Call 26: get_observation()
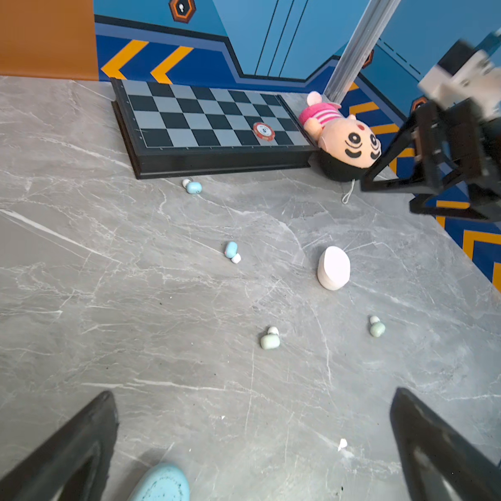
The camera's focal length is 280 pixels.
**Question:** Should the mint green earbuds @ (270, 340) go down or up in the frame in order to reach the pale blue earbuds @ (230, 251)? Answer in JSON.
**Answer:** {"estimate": "up"}

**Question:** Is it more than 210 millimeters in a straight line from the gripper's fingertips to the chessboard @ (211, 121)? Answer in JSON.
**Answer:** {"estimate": true}

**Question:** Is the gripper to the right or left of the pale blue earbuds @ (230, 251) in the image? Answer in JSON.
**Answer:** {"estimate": "right"}

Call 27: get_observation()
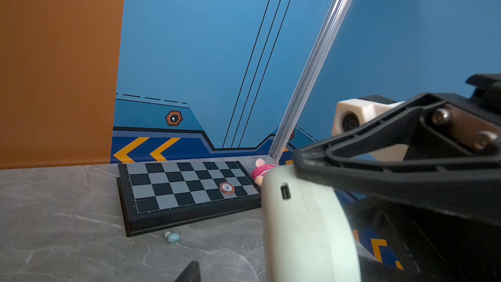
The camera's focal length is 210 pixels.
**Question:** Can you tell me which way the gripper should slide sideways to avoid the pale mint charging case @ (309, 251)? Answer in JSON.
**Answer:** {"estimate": "left"}

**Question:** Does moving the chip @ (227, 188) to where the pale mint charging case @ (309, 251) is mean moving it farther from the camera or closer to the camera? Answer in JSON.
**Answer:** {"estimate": "closer"}

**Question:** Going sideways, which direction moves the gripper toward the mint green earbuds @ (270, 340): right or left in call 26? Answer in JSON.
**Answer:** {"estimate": "right"}

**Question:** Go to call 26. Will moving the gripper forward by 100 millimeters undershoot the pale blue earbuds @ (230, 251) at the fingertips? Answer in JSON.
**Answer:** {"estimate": true}

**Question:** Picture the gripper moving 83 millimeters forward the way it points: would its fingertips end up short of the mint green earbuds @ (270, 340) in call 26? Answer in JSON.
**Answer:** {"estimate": true}

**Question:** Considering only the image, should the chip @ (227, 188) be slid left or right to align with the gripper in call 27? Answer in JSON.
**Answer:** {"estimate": "right"}

